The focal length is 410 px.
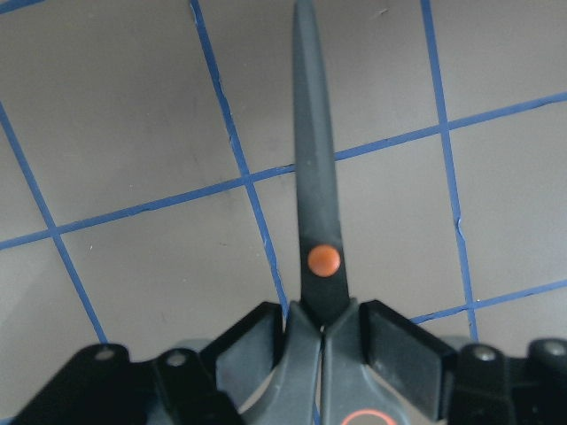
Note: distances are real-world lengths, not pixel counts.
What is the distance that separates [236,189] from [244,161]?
35 millimetres

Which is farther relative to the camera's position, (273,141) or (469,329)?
(469,329)

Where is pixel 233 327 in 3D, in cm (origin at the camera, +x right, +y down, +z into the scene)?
(-1.7, 3.4, 12.1)

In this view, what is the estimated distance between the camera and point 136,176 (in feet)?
1.561

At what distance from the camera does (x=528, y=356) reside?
10.5cm

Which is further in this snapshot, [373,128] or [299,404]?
[373,128]

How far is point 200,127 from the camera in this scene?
464mm

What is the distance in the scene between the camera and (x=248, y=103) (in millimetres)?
460

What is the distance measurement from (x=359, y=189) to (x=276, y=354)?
372 mm

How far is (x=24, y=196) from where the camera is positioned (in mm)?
476

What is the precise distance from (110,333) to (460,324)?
45.5cm

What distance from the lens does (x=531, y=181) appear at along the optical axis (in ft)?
1.637

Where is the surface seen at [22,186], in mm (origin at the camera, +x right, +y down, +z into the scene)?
(-307, -29, 473)

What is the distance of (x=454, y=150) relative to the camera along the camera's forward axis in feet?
1.590

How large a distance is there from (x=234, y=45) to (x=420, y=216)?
292 millimetres

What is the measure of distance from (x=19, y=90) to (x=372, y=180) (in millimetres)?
403

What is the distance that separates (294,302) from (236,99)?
14.19 inches

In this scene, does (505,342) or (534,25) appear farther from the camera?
(505,342)

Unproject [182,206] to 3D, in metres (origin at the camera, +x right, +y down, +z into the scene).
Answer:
(-0.127, -0.005, 0.488)

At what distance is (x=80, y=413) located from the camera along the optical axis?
87mm

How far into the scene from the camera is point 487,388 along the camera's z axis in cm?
8.7

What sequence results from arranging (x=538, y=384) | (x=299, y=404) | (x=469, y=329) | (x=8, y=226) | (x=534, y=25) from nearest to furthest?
(x=538, y=384) → (x=299, y=404) → (x=534, y=25) → (x=8, y=226) → (x=469, y=329)

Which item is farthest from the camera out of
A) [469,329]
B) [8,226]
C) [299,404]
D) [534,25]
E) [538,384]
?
[469,329]
